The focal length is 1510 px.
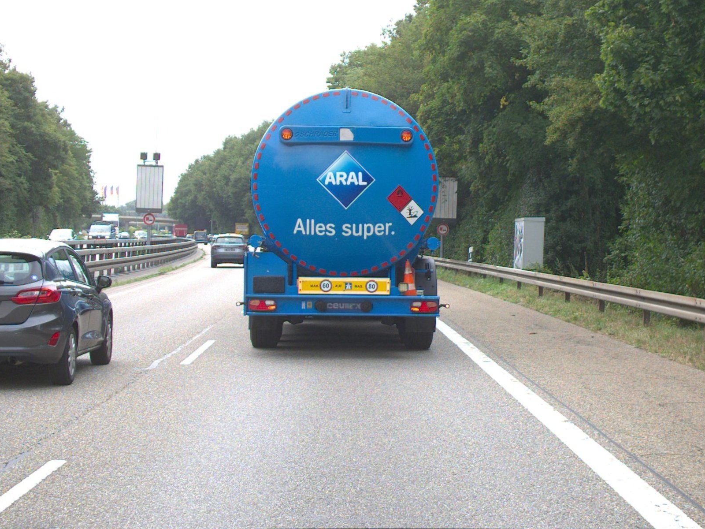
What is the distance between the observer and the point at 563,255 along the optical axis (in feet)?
160

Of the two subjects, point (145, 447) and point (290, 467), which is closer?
point (290, 467)

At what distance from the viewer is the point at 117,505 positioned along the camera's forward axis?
28.0 feet

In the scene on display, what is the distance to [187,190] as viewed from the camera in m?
74.4

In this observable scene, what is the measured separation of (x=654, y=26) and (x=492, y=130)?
24642 millimetres

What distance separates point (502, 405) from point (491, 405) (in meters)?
0.10

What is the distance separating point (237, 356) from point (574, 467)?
9.56m

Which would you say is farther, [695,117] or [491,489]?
[695,117]

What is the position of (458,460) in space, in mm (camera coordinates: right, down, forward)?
(726, 1337, 10389)

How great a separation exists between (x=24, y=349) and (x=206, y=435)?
260 cm

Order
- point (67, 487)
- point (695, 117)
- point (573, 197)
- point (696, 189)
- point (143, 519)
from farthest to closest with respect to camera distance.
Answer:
point (573, 197) → point (696, 189) → point (695, 117) → point (67, 487) → point (143, 519)

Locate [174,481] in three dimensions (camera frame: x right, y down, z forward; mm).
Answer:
(-1109, 1341, 9446)

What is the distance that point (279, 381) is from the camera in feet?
52.3

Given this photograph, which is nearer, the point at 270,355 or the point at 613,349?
the point at 270,355

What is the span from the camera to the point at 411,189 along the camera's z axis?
1832 centimetres

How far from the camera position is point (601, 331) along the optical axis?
82.7ft

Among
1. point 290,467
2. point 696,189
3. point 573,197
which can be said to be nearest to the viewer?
point 290,467

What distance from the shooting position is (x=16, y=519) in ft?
26.7

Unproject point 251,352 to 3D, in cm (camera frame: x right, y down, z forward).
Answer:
(-133, 115, 2000)

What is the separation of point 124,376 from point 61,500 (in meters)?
7.74

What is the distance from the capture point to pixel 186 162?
7445cm

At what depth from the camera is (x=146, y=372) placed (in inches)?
663

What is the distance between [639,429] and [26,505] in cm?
558
